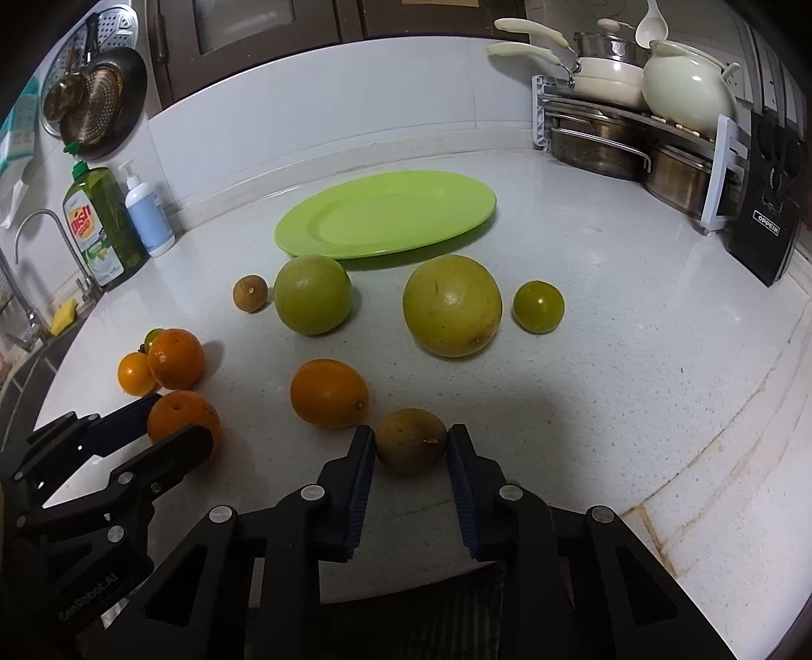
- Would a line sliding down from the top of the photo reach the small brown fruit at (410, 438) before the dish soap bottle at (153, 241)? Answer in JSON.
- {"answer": "no"}
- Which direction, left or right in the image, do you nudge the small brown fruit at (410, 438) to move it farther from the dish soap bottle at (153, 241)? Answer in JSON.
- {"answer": "right"}
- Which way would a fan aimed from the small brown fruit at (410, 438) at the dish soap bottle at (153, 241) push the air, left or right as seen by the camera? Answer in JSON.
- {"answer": "left"}
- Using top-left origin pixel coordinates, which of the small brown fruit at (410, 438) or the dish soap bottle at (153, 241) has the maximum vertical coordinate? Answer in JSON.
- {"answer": "the small brown fruit"}
